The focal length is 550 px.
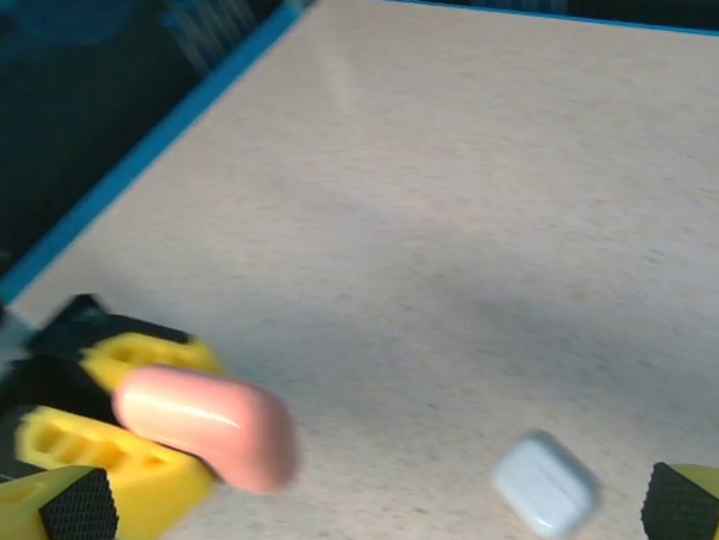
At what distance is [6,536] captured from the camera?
6.8cm

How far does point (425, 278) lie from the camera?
0.475 meters

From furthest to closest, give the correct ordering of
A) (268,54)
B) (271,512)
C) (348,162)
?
1. (268,54)
2. (348,162)
3. (271,512)

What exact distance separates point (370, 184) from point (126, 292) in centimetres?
29.1

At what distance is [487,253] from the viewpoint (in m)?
0.467

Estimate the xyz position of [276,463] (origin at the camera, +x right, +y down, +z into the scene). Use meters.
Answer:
(-0.025, 0.059, 0.164)

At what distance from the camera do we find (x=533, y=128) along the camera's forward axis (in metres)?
0.534

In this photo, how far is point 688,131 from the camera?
1.534 feet

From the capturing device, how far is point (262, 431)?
160 mm

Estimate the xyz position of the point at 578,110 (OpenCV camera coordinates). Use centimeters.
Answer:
(21.0, -15.3, 52.6)

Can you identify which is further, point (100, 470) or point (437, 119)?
point (437, 119)

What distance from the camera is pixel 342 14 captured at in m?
0.791

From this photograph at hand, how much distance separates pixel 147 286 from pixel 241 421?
481 millimetres

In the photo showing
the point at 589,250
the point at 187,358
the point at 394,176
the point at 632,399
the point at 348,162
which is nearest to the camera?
the point at 187,358

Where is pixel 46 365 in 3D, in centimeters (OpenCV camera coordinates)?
(-11.8, 3.6, 20.7)

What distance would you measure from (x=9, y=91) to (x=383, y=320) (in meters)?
0.546

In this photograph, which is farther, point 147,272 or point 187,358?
point 147,272

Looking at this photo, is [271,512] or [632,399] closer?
[632,399]

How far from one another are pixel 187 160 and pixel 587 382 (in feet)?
1.819

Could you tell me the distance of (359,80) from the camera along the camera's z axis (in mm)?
682

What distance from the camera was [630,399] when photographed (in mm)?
359

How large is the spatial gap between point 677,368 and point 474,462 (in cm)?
15.0

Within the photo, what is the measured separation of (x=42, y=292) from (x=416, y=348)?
480mm
